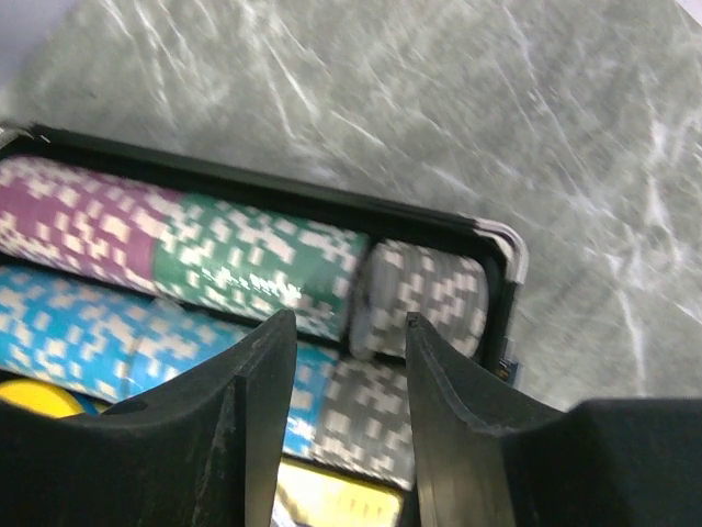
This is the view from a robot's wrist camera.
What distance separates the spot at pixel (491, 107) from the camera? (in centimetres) Maybe 19.1 centimetres.
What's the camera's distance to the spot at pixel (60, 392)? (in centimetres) Maybe 18.2 centimetres.
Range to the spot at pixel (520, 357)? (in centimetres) 19.3 centimetres from the camera.
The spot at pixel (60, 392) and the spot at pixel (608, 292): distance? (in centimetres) Best guess: 21.6 centimetres.
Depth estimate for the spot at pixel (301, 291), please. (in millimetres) Maybe 157 millimetres.
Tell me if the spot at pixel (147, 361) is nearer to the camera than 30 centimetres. yes
